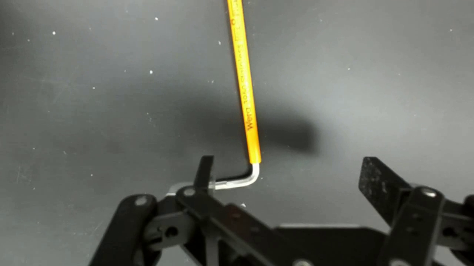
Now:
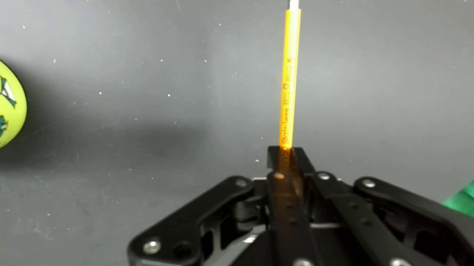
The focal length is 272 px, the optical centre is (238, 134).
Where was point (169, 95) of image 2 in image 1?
[151, 72]
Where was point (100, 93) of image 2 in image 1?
[53, 33]
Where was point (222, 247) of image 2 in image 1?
on the gripper
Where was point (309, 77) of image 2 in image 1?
[360, 121]
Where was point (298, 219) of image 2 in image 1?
on the gripper
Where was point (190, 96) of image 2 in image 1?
[181, 84]
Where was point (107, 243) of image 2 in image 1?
[6, 233]
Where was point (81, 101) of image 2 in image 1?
[22, 34]
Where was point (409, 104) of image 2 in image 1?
out of view
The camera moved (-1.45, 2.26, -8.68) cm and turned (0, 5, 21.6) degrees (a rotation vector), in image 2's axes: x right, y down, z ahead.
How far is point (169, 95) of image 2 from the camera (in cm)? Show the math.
In image 1: (151, 72)
Lens distortion: small
Corrected for the turn = (151, 72) rotated by (0, -5, -21.6) degrees = (107, 112)
Shift in x = 107 - 169 = -62 px
Pixels from centre = 107 - 238 = -131 px
Depth = (focal length * move right - pixels from centre * move ahead) / shift = (272 * (-1.45) - (-131) * (-8.68)) / (-62) = (-394.4 - 1137.08) / (-62) = -1531.48 / (-62) = 24.7 cm
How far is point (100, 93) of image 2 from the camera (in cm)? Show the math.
In image 1: (53, 33)
Lens distortion: small
Corrected for the turn = (53, 33) rotated by (0, -5, -21.6) degrees = (-10, 111)
Shift in x = -10 - 100 = -110 px
Pixels from centre = -10 - 238 = -248 px
Depth = (focal length * move right - pixels from centre * move ahead) / shift = (272 * (-1.45) - (-248) * (-8.68)) / (-110) = (-394.4 - 2152.64) / (-110) = -2547.04 / (-110) = 23.2 cm
